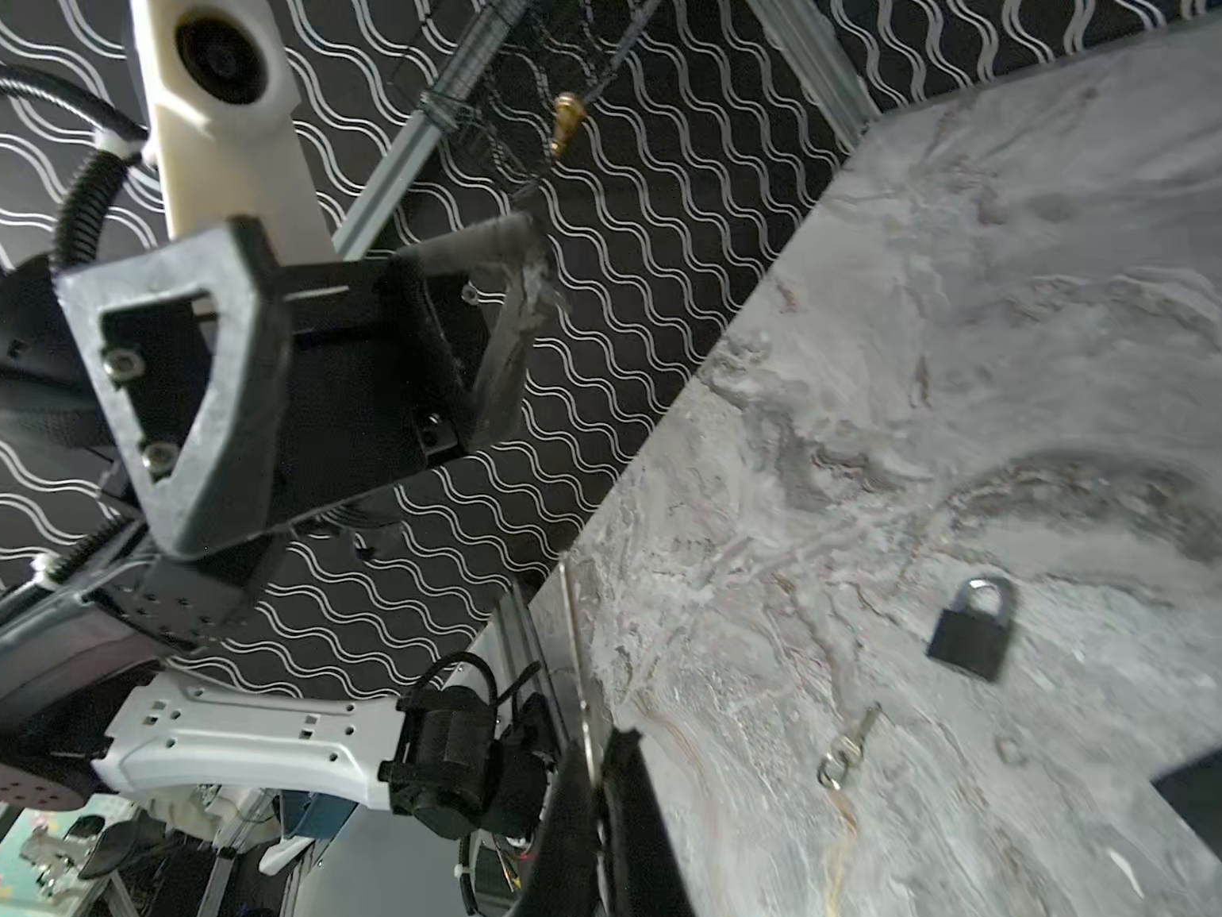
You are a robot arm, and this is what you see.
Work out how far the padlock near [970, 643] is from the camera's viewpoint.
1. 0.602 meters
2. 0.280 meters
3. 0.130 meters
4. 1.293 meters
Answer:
2
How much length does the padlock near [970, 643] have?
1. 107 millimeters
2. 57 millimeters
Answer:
2
